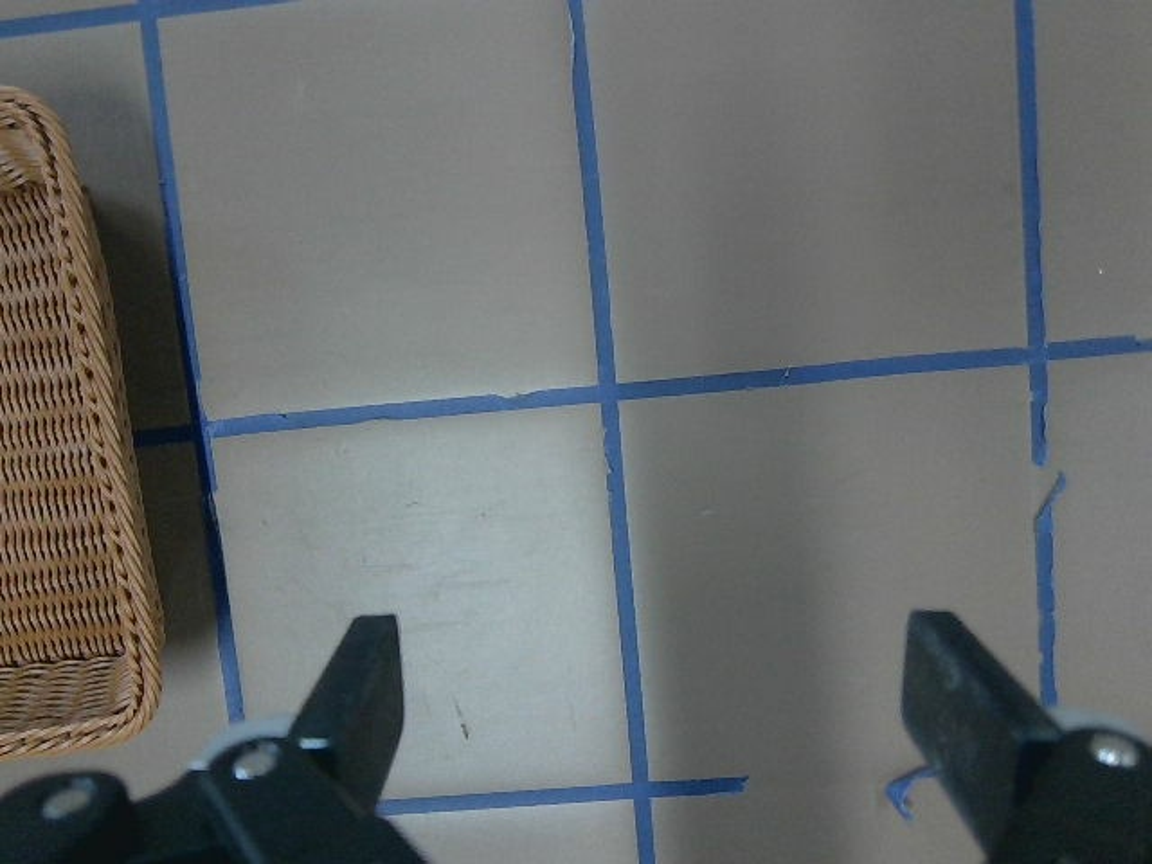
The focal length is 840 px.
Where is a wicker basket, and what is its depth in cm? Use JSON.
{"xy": [81, 630], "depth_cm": 49.2}
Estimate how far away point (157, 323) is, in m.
0.483
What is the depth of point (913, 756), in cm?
49.0
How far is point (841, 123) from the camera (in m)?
0.458
